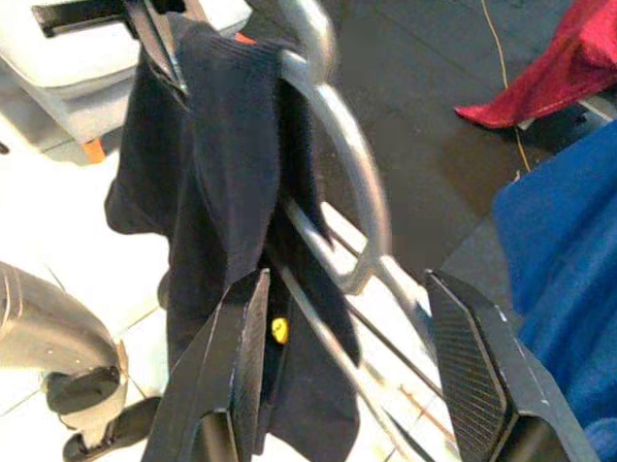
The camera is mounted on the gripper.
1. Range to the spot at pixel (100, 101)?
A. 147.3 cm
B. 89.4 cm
B. 89.4 cm
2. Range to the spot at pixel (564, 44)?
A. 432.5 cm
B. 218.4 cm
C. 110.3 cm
C. 110.3 cm
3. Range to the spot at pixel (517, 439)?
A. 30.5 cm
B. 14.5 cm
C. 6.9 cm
C. 6.9 cm
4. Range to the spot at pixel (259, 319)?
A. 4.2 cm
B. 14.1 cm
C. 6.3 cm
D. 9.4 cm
D. 9.4 cm
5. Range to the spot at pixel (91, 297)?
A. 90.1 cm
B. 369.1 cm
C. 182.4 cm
A. 90.1 cm
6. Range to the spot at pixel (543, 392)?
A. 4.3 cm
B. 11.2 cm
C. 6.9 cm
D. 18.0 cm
C. 6.9 cm
